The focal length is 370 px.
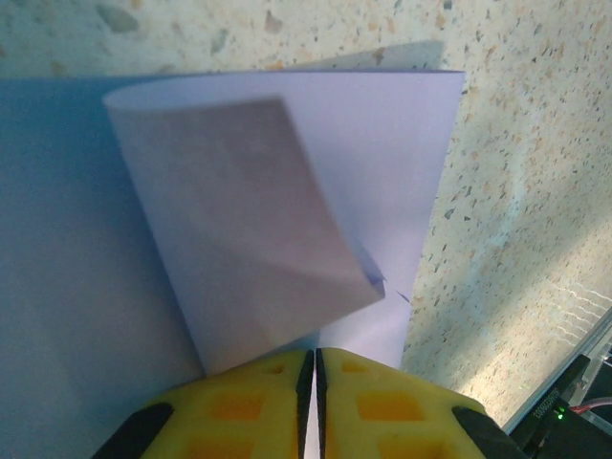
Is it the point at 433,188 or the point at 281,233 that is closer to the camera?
the point at 281,233

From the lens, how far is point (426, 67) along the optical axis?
3.10 inches

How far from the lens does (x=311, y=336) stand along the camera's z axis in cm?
8.7

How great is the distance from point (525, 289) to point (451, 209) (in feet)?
0.36

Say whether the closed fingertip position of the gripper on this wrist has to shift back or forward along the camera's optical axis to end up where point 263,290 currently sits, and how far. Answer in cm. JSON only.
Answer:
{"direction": "back", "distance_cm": 2.1}

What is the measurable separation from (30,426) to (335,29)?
0.08 m

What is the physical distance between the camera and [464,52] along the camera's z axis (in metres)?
0.08

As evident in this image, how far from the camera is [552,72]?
0.11 m

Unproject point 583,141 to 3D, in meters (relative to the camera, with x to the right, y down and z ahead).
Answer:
(0.117, -0.037, 0.156)

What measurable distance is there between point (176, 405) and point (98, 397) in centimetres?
1.3

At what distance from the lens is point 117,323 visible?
2.26 inches

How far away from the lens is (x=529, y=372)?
0.27m

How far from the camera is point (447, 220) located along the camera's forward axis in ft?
0.36

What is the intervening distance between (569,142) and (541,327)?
14.7 centimetres

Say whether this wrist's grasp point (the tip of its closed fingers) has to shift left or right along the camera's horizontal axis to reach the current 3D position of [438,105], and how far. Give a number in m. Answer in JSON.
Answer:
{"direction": "right", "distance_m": 0.028}

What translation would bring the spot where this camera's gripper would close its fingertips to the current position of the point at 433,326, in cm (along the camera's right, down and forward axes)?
(4.5, 0.1, 4.0)

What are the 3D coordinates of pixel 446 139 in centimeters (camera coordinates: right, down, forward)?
(3.4, -2.2, 9.0)

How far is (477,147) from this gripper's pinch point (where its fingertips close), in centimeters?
7.5

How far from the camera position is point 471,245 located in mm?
126

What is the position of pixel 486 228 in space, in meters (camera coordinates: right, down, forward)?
(0.063, 0.000, 0.129)

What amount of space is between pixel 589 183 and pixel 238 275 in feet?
0.64

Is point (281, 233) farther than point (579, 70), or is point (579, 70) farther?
point (579, 70)

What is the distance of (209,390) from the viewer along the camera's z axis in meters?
0.07

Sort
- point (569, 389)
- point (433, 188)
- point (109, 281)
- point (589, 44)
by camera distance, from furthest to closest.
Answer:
point (569, 389) > point (589, 44) > point (433, 188) > point (109, 281)

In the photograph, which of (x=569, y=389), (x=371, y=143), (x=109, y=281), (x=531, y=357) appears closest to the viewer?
(x=109, y=281)

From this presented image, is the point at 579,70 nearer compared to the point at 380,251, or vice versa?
the point at 380,251

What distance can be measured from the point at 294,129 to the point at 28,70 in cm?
3.6
